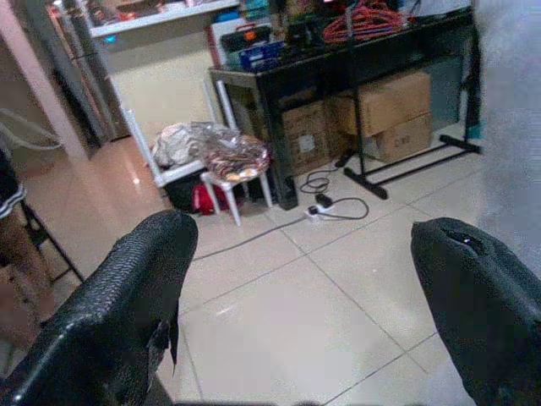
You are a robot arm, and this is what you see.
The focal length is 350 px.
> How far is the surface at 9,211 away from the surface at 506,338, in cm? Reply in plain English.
I'd say 130.5 centimetres.
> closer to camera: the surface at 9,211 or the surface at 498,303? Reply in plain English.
The surface at 498,303, it seems.
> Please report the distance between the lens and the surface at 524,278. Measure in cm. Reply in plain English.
Approximately 6.5 centimetres.
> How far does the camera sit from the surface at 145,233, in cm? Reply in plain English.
It's 7.3 centimetres away.
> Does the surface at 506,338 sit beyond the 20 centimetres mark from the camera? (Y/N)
N
